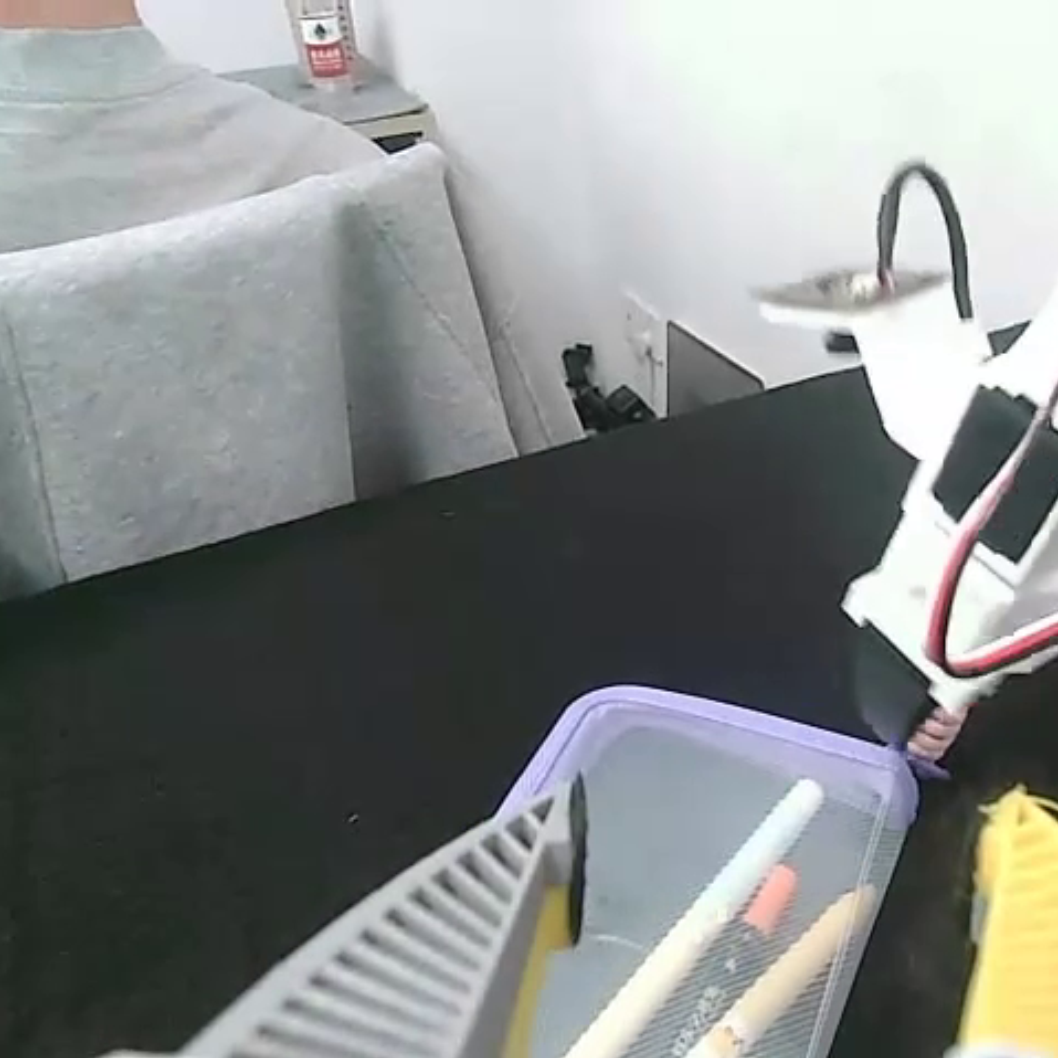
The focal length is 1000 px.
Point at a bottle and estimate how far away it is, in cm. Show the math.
Position in the image: (334, 38)
Edges: (297, 45), (356, 45)
Size in the image = 356 - 297 = 59 px
Physical size ≈ 9.8 cm
Distance from the camera = focal length × physical size / size in the image = 1000 × 9.8 / 59 = 166.1 cm
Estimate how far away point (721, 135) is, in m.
1.50
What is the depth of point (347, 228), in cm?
70.0
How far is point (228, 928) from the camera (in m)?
0.32
